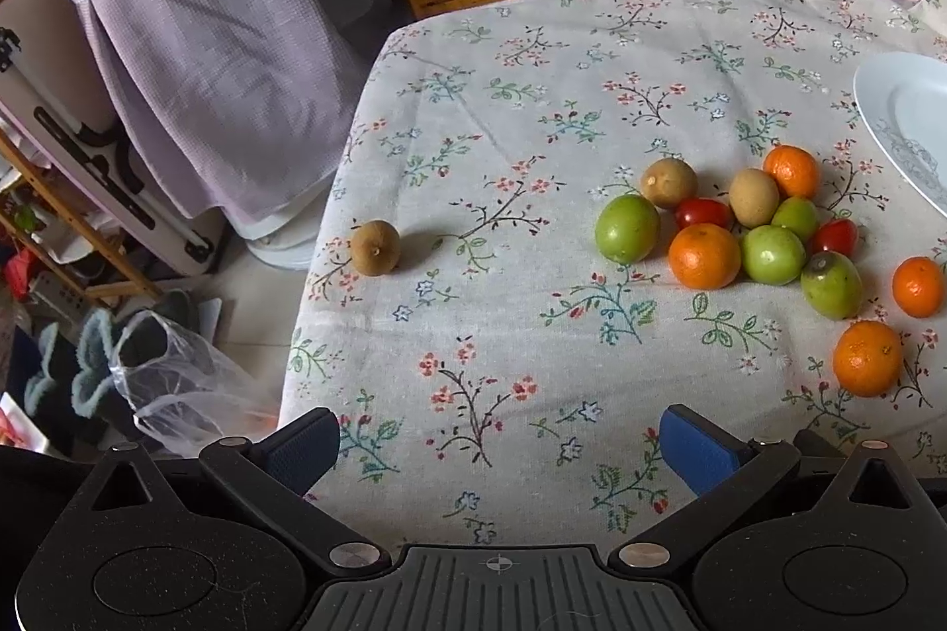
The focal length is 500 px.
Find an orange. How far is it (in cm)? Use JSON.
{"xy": [703, 251], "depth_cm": 20.4}
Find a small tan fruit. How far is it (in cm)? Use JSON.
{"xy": [376, 243], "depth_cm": 24.4}
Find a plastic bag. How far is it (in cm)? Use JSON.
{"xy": [188, 395], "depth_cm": 42.2}
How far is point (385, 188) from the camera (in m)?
0.295
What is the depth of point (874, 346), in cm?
16.0
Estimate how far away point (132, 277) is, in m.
0.656
